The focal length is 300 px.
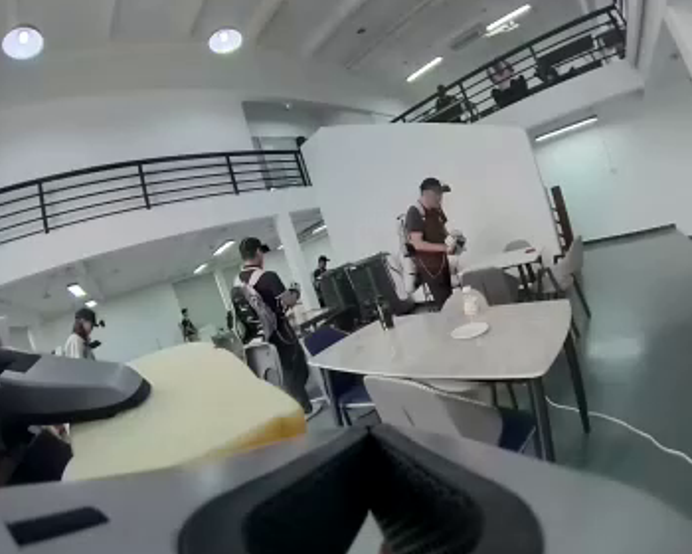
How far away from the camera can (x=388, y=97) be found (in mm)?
7617

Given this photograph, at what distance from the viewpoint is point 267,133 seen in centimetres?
602.4

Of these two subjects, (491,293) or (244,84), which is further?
(244,84)

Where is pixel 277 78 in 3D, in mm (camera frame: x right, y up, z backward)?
(-1492, 4204, -5644)

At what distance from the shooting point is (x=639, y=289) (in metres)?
2.204

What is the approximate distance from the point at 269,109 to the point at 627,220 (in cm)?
737.2

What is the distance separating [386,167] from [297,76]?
361.8cm

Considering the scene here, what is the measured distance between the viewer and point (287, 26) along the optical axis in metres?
5.055

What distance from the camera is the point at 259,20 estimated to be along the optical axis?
15.147 ft

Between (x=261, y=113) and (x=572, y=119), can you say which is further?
(x=261, y=113)

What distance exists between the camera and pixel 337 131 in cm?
490.7

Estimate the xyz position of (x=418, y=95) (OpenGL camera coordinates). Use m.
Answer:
(1.915, 4.996, -7.354)

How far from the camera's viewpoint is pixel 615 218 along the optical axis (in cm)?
395.9

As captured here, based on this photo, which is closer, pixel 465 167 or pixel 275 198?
pixel 465 167

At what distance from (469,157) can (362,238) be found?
218.8 cm

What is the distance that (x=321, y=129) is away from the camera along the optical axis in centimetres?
516.7

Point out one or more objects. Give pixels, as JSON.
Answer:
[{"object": "black ribbed hollow", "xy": [410, 533]}]

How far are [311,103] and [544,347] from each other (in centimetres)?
695.7
